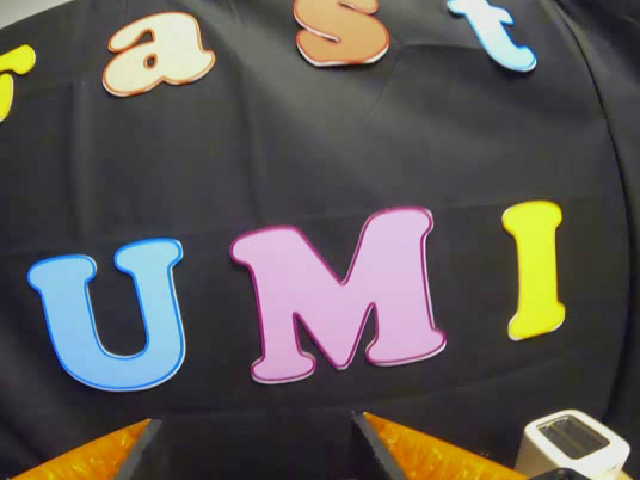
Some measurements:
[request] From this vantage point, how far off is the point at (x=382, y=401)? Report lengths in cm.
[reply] 62.1 centimeters
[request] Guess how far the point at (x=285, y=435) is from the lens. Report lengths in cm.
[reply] 60.4 centimeters
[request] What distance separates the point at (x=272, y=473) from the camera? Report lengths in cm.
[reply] 59.5 centimeters
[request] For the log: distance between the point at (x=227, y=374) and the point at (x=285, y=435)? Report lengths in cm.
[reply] 17.1 centimeters
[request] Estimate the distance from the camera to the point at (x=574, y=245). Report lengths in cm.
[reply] 69.4 centimeters
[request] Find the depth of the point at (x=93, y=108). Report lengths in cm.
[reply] 62.1 centimeters
